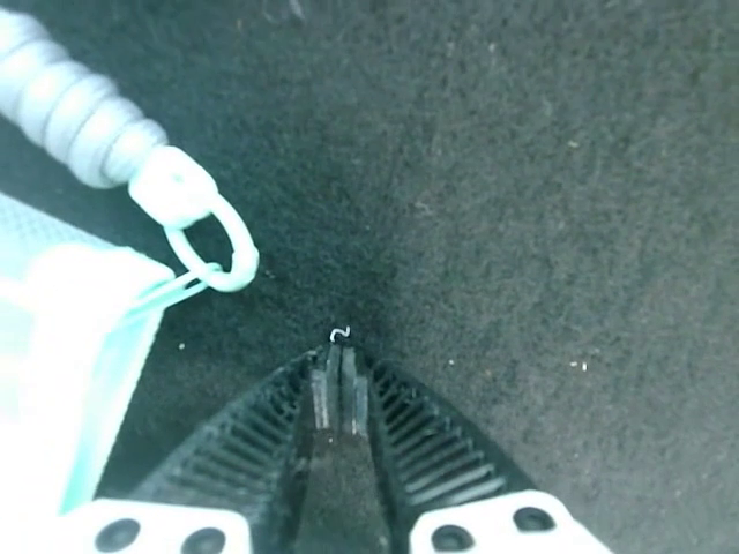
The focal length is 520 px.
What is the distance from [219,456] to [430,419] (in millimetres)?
39

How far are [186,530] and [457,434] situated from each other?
4.9cm

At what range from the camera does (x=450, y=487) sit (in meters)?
0.088

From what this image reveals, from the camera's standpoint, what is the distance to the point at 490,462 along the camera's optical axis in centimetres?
9.2

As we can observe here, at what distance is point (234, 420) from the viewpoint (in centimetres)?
9.9

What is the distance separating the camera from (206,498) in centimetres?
8.3

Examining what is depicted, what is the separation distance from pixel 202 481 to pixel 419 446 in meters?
0.038

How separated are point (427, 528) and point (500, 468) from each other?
0.020m

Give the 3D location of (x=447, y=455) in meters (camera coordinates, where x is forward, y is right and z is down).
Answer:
(0.094, 0.015, 0.033)

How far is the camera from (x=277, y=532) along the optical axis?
8.7cm

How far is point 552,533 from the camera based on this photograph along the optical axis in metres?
0.077

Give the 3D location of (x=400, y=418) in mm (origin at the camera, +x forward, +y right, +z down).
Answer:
(103, 7, 29)

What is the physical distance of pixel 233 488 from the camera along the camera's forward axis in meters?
0.086

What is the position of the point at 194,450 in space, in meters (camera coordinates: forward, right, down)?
(0.091, -0.030, 0.032)

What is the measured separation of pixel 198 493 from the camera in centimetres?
8.4

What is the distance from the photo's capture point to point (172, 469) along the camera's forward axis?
88 millimetres
